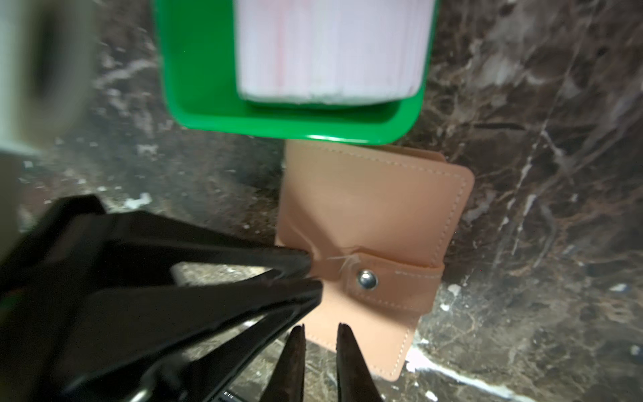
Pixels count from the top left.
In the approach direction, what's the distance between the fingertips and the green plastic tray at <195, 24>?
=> 4.2 centimetres
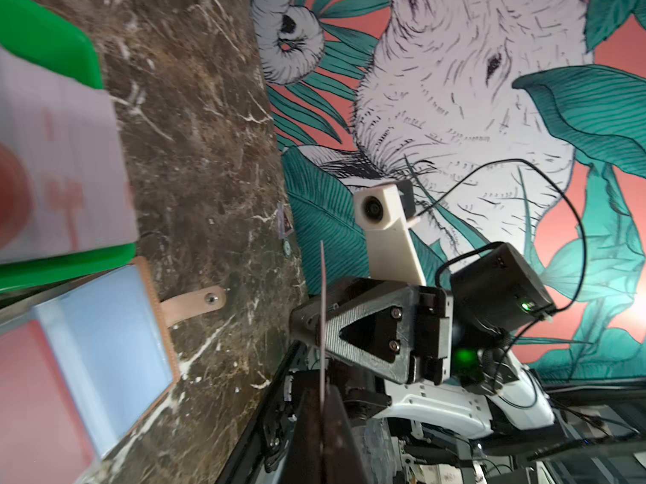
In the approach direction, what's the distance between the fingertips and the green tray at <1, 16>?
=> 11.1 centimetres
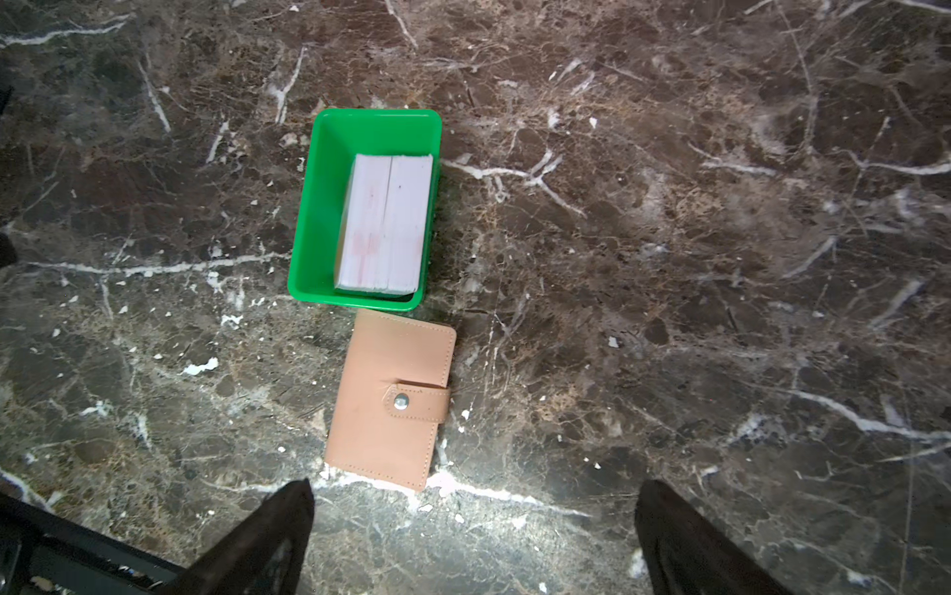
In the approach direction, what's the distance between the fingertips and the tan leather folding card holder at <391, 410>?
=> 11.0 centimetres
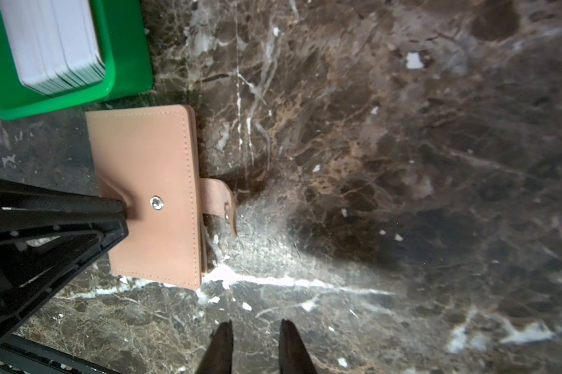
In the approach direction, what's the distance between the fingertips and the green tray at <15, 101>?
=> 8.4 centimetres
